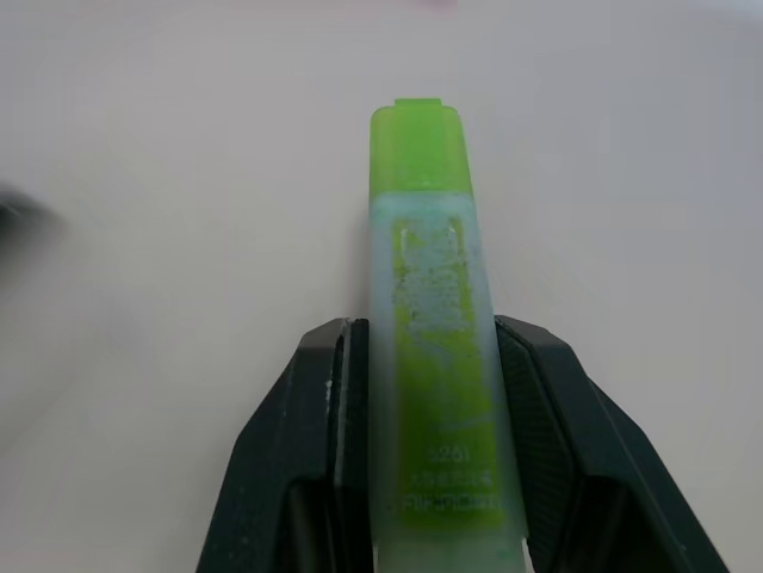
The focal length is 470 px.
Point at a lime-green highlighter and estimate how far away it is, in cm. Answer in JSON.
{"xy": [439, 345], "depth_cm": 8.0}
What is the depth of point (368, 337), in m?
0.086
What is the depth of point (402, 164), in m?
0.105
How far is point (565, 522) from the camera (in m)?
0.061
